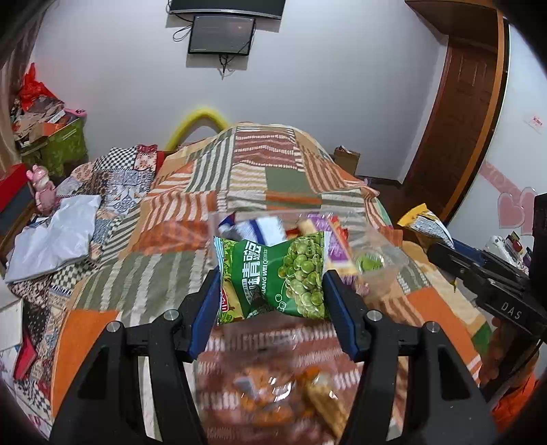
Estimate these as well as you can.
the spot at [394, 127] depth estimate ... 66.7 inches
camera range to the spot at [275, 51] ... 43.0 inches
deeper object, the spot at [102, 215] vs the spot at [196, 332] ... the spot at [102, 215]
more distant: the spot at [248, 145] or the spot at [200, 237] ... the spot at [248, 145]
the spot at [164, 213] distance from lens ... 14.8 inches
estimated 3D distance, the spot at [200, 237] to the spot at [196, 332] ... 11.8 inches
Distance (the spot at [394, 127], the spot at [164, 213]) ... 84.4 inches
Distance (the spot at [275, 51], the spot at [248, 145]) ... 42.1 inches
